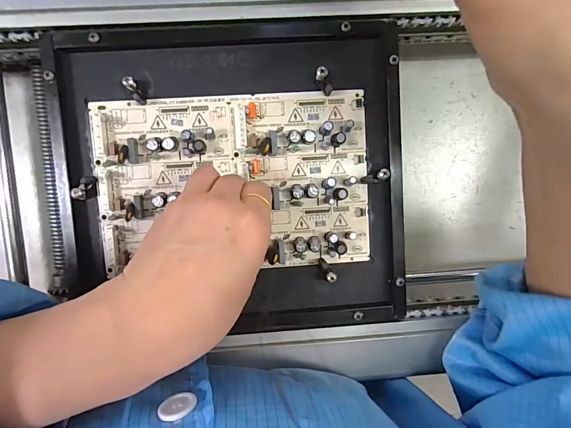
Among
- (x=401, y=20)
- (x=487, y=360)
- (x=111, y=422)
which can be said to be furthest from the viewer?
(x=401, y=20)

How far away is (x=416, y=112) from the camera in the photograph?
39.0 cm

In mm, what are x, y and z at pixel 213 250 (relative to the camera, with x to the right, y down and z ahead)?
(-37, 19, 180)

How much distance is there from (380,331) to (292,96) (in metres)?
0.212

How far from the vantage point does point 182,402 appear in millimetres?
191

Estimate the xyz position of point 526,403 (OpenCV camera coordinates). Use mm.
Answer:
(139, 109, 203)

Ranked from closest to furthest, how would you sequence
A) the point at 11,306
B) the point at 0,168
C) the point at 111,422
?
1. the point at 111,422
2. the point at 11,306
3. the point at 0,168

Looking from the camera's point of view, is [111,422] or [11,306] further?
[11,306]

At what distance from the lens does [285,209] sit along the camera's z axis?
11.12 inches

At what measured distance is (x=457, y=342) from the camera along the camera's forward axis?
26.8 cm

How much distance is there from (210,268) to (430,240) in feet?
0.976

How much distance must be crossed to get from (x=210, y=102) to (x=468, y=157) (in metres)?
0.291

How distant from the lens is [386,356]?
302 millimetres

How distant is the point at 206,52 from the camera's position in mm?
268

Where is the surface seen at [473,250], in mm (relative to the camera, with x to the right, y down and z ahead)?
(211, 41, 394)

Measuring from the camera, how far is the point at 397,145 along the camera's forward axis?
0.274 m

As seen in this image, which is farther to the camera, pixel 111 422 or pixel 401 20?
pixel 401 20

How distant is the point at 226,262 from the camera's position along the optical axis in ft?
0.596

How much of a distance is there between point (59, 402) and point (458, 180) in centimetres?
40.0

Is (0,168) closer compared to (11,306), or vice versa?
(11,306)

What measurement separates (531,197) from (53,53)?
33.3 centimetres

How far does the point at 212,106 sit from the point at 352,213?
13.9cm

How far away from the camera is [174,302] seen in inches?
6.92
